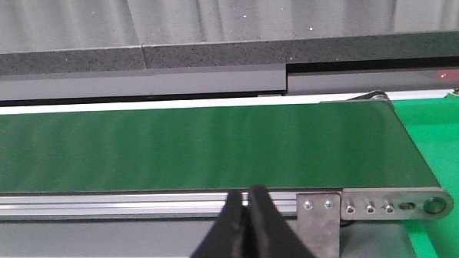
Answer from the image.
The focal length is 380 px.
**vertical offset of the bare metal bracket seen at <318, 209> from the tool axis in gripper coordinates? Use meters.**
down 0.103 m

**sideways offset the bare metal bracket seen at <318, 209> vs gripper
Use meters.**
right 0.055 m

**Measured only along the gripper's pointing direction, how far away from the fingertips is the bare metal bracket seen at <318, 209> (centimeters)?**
15.5 cm

